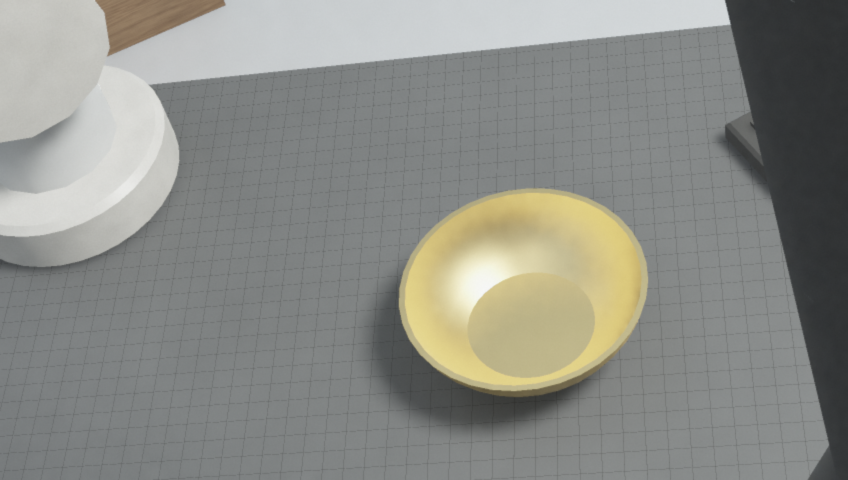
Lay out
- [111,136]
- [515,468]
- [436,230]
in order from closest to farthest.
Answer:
[515,468], [436,230], [111,136]

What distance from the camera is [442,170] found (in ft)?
2.849

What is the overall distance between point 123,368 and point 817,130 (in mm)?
519

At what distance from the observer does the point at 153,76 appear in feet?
6.263

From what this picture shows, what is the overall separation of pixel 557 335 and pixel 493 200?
7.6cm

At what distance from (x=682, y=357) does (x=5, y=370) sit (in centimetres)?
35.2

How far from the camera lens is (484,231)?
808 mm

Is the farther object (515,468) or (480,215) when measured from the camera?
(480,215)

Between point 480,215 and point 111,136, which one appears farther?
point 111,136

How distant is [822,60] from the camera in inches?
14.19

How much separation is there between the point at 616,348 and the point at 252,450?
0.186 meters

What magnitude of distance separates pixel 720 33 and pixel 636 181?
0.377 feet

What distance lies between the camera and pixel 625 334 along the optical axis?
73.5 centimetres

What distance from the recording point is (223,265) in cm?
85.5

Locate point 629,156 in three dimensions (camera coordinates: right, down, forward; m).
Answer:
(0.110, -0.045, 0.850)

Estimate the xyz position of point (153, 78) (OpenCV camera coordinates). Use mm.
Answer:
(-324, -193, 1907)

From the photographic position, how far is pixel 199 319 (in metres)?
0.835

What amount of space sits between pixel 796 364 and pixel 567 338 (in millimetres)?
110

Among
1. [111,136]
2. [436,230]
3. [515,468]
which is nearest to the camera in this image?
[515,468]

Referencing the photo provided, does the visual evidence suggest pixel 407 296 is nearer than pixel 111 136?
Yes

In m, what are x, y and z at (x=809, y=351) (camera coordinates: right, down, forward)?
(0.113, 0.033, 0.468)

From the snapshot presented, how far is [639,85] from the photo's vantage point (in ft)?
2.888

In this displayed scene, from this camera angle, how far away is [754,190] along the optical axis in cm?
82.0
